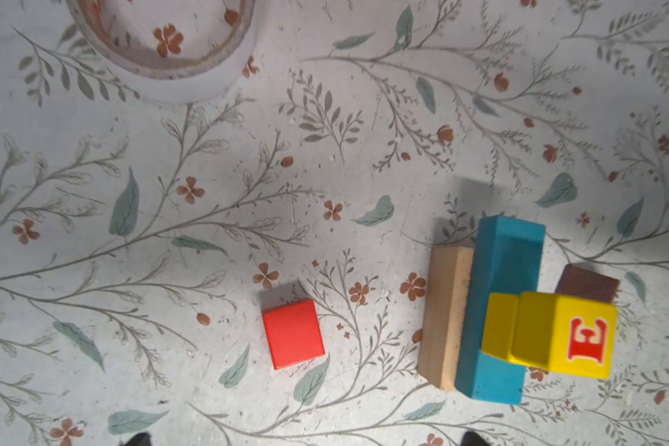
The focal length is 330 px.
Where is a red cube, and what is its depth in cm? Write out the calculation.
Position in the image: (292, 332)
Opposite edges: (267, 340), (319, 328)
Apparent size = √((319 − 267)² + (340 − 328)²) = 53 px
Physical size ≈ 2.9 cm
Distance = focal length × physical size / apparent size = 330 × 2.9 / 53 = 18.1 cm
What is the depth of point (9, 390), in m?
0.173
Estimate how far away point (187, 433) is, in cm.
18.7
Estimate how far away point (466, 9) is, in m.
0.214
